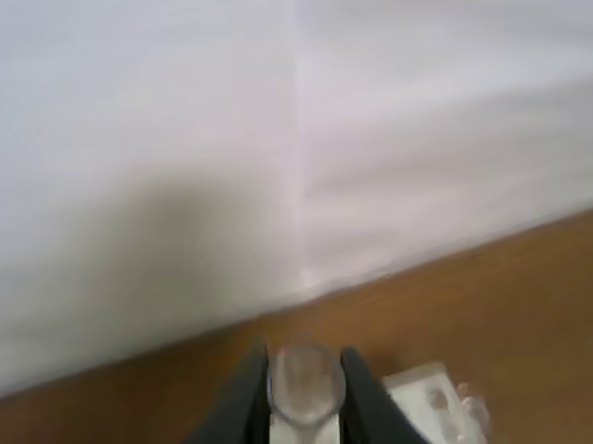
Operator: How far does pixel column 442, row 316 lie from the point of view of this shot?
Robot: 42.7 cm
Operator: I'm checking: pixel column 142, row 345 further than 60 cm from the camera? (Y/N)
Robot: N
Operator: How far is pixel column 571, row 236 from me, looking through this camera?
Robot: 49.1 cm
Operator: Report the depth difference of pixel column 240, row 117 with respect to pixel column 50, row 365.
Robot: -13.3 cm
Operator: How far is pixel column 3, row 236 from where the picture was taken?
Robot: 27.6 cm
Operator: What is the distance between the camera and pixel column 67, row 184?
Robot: 26.3 cm
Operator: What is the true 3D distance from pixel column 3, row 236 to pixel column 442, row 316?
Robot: 40.1 cm
